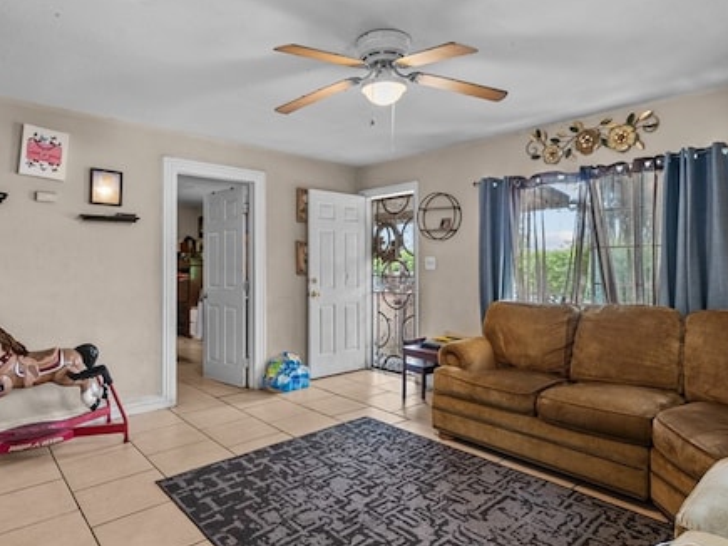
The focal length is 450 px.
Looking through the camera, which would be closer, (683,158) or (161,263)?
(683,158)

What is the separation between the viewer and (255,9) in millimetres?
2064

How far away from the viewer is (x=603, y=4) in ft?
6.78

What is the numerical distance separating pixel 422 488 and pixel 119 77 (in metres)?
3.14

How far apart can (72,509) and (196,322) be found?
562cm

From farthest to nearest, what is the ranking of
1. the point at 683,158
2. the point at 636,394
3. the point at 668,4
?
the point at 683,158 → the point at 636,394 → the point at 668,4

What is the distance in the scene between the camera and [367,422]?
12.0ft

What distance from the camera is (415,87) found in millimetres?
3073

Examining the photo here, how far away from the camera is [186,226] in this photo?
843 cm

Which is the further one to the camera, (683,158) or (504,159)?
(504,159)

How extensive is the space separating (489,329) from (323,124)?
7.31 feet

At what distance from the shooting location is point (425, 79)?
7.90 ft

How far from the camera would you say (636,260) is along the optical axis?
3.43m

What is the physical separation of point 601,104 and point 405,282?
278 centimetres

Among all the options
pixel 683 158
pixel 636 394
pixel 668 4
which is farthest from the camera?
pixel 683 158

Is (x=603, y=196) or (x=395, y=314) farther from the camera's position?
(x=395, y=314)

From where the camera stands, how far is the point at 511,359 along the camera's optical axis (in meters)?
3.54

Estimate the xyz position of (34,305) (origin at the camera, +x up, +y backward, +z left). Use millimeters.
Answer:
(-239, -3316, 2445)

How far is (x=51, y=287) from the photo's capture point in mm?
3391

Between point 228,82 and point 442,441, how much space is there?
2.91 metres

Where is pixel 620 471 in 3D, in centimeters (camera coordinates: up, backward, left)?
(-107, -249, -139)

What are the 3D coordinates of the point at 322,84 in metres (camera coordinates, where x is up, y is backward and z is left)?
(1.26, -3.00, 0.28)

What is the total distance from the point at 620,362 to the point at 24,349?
4.07 m
